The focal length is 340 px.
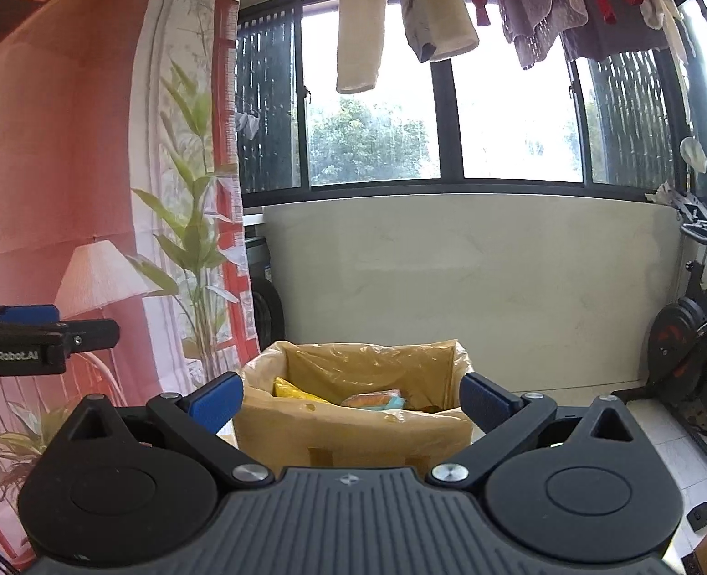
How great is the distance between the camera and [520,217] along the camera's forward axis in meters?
1.374

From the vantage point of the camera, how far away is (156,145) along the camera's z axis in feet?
2.002

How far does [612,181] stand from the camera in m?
1.354

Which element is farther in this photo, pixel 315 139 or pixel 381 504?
pixel 315 139

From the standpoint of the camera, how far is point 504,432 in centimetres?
6.9

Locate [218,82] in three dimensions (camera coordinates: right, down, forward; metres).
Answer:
(-0.374, -0.574, 0.770)

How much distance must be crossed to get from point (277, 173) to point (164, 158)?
114.6cm

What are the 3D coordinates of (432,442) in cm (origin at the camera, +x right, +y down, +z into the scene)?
(8.5, 16.5, 32.8)

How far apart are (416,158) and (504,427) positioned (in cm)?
165.9

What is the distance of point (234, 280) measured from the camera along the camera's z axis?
0.908 m

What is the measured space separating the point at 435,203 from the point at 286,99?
0.996m

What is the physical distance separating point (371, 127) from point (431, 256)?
0.712 meters

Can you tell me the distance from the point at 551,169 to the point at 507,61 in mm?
612

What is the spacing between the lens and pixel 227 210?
86.3 centimetres

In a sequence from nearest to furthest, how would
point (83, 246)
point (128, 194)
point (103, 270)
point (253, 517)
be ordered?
point (253, 517) < point (83, 246) < point (103, 270) < point (128, 194)

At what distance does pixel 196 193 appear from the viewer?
0.748 meters

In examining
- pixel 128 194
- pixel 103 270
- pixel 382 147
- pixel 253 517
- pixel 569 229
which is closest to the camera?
pixel 253 517

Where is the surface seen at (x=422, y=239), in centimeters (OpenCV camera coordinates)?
(30.9, -21.4, 148.6)

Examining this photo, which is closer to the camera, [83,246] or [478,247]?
[83,246]

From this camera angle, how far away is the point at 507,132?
143.7 cm

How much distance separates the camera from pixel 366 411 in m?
0.338

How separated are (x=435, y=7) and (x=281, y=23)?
1.285 metres

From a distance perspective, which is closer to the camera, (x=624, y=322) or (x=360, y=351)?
(x=360, y=351)
